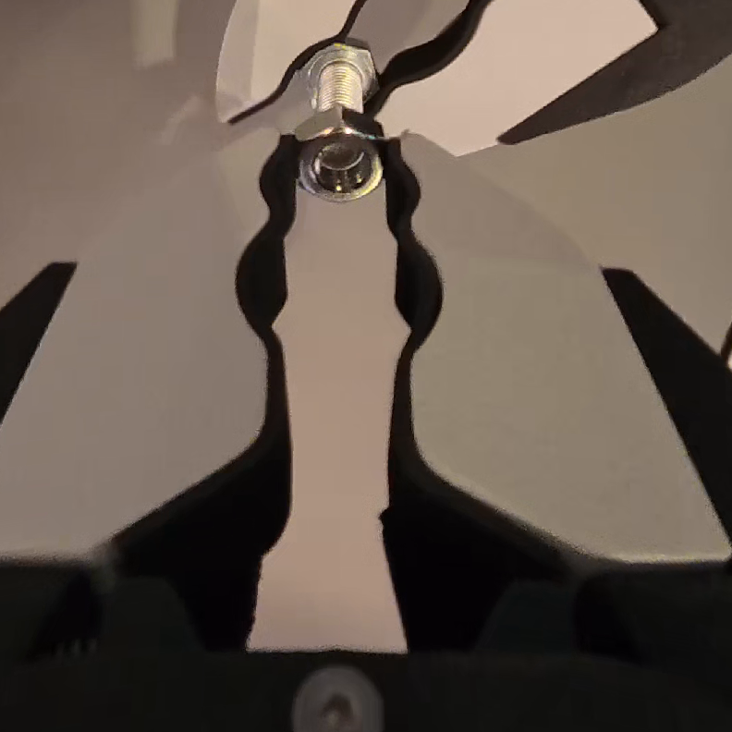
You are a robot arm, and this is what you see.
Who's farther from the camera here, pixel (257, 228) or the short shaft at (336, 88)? The more distant is the short shaft at (336, 88).
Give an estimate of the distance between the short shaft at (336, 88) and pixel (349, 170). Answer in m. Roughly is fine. Around 0.02 m.
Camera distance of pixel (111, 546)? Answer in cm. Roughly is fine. Its depth is about 7 cm.
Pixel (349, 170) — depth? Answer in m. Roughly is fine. Maybe 0.13 m.
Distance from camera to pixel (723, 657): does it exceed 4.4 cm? Yes.
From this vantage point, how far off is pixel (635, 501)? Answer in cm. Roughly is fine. That's 7 cm.
